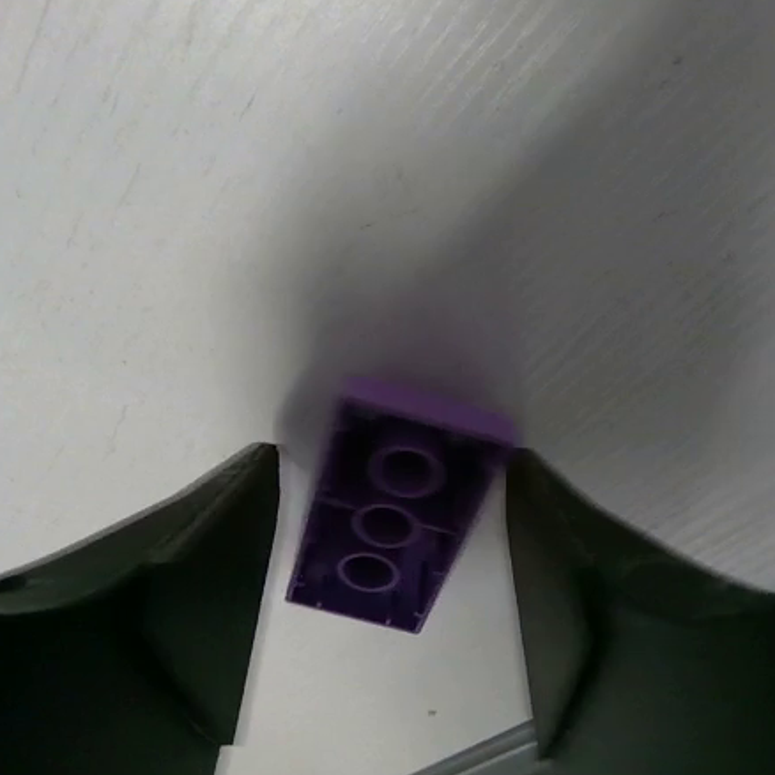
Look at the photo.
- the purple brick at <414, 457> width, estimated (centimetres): 3.2
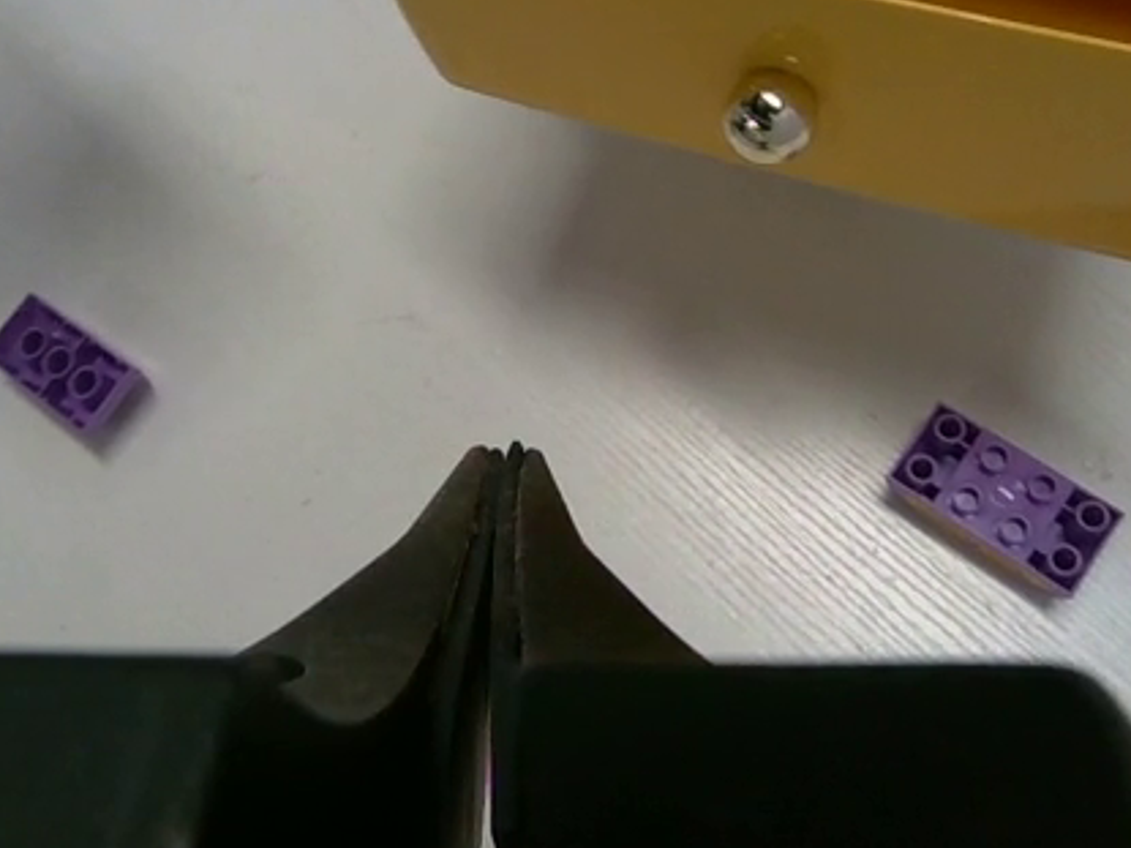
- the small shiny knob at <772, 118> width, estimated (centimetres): 2.0
